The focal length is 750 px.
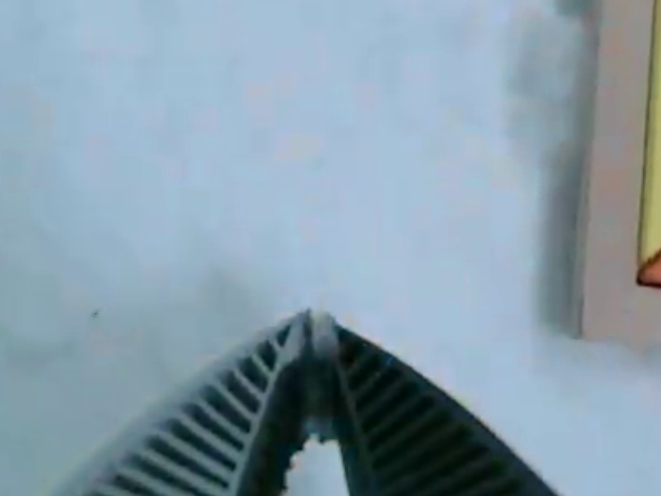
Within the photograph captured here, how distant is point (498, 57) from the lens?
0.142 meters

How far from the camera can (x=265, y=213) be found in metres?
0.143

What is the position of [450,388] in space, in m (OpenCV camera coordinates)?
(0.022, 0.025, 0.136)

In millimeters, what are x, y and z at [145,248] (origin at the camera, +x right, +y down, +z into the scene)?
(-35, 0, 145)

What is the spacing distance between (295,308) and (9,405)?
5.6 cm

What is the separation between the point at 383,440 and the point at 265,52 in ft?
0.268

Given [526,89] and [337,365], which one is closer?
[337,365]

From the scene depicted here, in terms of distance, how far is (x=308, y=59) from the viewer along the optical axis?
146mm

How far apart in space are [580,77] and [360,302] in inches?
2.34

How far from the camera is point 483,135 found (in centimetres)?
14.0

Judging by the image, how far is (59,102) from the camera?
151 millimetres

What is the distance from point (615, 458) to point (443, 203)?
5.3 cm

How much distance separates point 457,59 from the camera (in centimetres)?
14.3

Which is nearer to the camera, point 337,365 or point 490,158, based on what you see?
point 337,365

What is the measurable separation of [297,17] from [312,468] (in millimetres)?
86

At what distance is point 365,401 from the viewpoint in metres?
0.108

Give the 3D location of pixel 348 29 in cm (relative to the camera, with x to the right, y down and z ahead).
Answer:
(0.4, -4.3, 14.6)

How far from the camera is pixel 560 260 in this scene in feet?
0.446

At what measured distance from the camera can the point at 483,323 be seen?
13.6 centimetres

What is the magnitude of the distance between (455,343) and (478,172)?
3.2 centimetres

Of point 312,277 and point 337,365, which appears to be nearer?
point 337,365
